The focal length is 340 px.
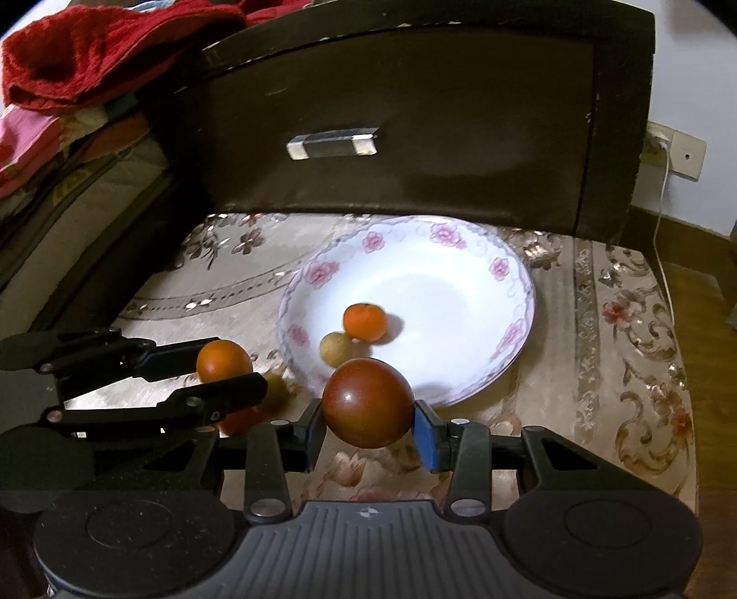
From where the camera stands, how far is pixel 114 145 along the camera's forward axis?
299mm

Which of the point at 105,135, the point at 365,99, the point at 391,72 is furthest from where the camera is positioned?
the point at 105,135

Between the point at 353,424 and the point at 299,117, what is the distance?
286mm

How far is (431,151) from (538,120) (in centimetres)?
9.7

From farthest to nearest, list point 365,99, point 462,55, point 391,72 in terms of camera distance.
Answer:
point 365,99
point 391,72
point 462,55

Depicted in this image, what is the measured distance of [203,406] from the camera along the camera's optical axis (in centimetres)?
12.4

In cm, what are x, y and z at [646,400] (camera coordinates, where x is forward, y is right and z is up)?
(16.8, 18.2, -5.0)

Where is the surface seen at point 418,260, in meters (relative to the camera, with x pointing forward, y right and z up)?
(0.280, 0.040, 0.054)

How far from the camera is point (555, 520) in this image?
1.88 inches

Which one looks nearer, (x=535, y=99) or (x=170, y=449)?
(x=170, y=449)

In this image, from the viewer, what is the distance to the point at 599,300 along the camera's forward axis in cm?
22.6

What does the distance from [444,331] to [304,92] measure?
0.794 ft

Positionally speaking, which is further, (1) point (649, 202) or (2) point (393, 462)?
(1) point (649, 202)

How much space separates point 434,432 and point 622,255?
0.268 meters

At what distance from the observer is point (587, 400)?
182 mm

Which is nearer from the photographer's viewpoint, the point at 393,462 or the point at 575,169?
the point at 393,462

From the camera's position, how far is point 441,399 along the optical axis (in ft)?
0.591

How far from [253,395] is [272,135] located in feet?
0.895

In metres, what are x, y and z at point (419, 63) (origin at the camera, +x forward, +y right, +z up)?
(0.203, 0.037, 0.199)

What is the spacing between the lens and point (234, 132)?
311 millimetres

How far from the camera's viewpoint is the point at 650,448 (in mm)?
148

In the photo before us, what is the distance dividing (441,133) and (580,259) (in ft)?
0.524

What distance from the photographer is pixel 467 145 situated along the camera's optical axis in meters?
0.248
